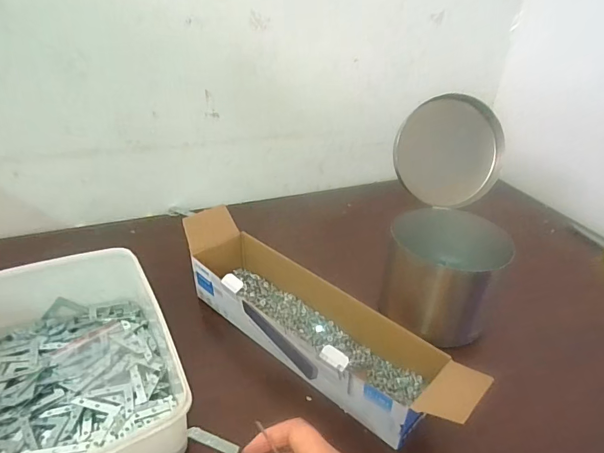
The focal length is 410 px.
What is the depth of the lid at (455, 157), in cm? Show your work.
Edges: (448, 93), (448, 208)
Actual size ≈ 16.1 cm
Size in pixels = 208 − 93 = 115 px
Distance = focal length × actual size / size in pixels = 410 × 16.1 / 115 = 57.4 cm
